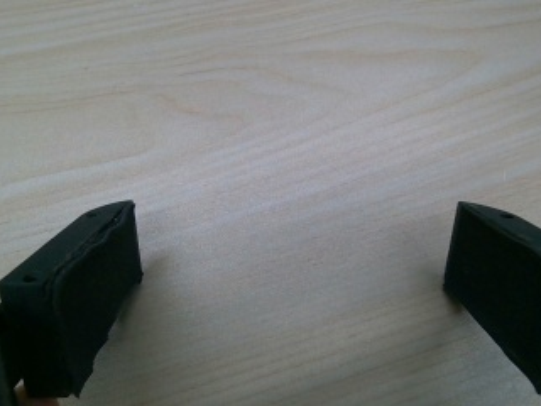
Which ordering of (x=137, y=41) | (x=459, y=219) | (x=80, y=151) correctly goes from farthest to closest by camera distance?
1. (x=137, y=41)
2. (x=80, y=151)
3. (x=459, y=219)

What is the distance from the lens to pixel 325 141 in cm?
12.2

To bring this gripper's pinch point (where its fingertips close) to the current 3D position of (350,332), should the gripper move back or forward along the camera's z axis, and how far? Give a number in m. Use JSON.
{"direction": "back", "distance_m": 0.019}

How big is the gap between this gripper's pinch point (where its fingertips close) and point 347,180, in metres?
0.023

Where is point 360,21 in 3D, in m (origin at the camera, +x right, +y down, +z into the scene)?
(0.037, -0.075, 0.151)

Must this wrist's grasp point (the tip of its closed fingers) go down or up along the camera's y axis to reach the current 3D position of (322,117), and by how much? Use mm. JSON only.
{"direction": "up", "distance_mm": 37}

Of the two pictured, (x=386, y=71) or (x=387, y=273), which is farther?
(x=386, y=71)

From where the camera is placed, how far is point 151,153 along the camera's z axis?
119mm

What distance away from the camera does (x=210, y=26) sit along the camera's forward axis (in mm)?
149

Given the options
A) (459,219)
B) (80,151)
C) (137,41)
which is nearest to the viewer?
(459,219)

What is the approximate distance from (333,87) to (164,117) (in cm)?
6.1

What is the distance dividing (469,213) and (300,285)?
0.045m

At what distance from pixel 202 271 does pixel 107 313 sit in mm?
31

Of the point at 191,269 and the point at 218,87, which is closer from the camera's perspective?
the point at 191,269

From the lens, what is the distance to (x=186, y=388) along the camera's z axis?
8.8 centimetres

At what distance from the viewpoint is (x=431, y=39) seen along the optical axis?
146 mm

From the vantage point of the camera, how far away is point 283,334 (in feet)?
0.309

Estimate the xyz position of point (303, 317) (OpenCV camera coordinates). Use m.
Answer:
(0.009, 0.030, 0.096)

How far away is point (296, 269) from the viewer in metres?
0.102

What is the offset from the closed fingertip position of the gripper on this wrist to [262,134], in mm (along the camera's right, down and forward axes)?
(-9, -30, 10)

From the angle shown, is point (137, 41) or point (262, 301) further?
point (137, 41)

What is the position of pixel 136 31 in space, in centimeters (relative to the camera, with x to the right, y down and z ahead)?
(-5.4, -6.9, 14.7)

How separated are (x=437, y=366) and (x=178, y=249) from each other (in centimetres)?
7.4

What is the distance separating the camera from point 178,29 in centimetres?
14.7

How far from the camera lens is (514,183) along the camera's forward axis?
0.116 metres

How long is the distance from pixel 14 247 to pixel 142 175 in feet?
0.137

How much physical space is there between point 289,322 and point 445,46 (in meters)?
0.122
